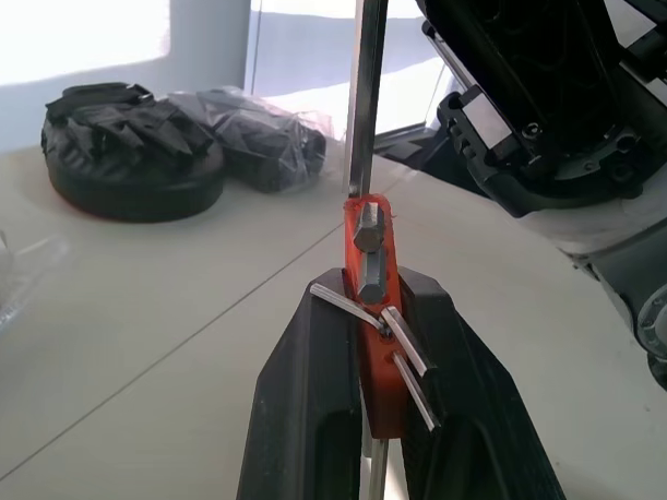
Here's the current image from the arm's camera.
Question: Work out whether pixel [178, 27] or pixel [309, 139] is the more distant one. Tell me briefly.
Answer: Pixel [178, 27] is more distant.

Question: Work out whether pixel [158, 3] or pixel [659, 314] is the more distant one. Tell me briefly.
Answer: Pixel [158, 3] is more distant.

Question: Work out whether pixel [81, 130] or pixel [234, 115] is the more distant one. Tell me briefly.
Answer: Pixel [234, 115] is more distant.

Question: How far from the camera would you say pixel [112, 88] is? Use inches. Roughly is fine. Tell me briefly.
Answer: Estimated at 20 inches.

Question: What is the direct line distance between pixel [112, 88] and pixel [178, 27]? Use inches. Roughly is fine. Tell me briefly.
Answer: Somewhere around 16 inches.

Question: Pixel [234, 115] and pixel [659, 314]: distance? Use inches. Roughly is fine. Tell me briefly.
Answer: I'd say 19 inches.

